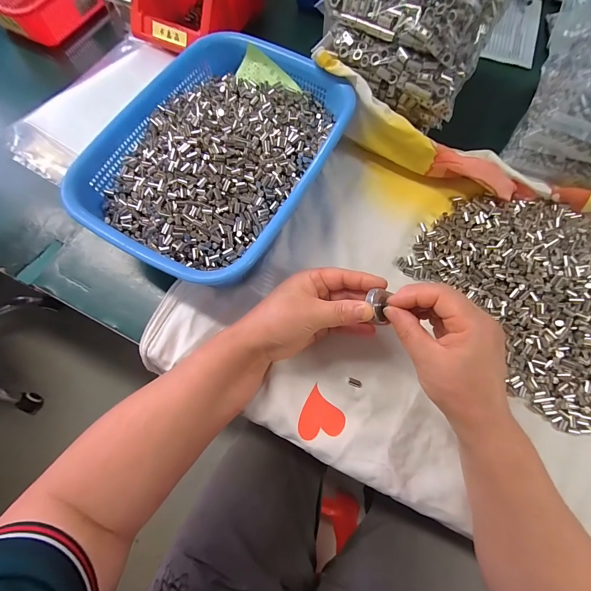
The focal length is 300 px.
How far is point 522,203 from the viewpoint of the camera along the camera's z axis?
1.153 feet

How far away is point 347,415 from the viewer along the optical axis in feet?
0.932

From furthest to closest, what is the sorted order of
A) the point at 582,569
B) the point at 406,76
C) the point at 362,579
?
the point at 362,579 > the point at 406,76 > the point at 582,569

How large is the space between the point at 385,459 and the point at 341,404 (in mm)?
59

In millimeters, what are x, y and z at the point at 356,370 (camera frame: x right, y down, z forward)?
(61, 74, 298)

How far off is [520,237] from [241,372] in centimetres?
32.3

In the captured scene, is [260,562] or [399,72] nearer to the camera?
[399,72]

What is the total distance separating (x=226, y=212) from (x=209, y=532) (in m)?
0.381

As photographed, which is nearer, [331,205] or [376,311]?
[376,311]

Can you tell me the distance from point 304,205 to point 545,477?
12.64 inches

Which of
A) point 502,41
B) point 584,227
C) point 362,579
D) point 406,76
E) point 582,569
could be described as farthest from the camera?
point 502,41

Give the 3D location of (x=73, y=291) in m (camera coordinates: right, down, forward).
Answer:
(-0.238, -0.004, 0.321)

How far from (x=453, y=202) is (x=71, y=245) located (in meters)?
0.450

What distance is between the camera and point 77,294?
32.1 centimetres

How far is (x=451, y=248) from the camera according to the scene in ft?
1.092

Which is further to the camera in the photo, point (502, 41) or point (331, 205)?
point (502, 41)

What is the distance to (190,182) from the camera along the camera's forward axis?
0.959 feet

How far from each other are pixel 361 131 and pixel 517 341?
0.287 meters

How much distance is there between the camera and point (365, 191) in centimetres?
36.2

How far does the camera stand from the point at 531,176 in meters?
0.354

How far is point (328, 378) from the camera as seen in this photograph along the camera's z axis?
0.296 meters

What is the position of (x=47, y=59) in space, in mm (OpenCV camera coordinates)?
(-406, -385, 489)

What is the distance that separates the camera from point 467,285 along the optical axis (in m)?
0.320
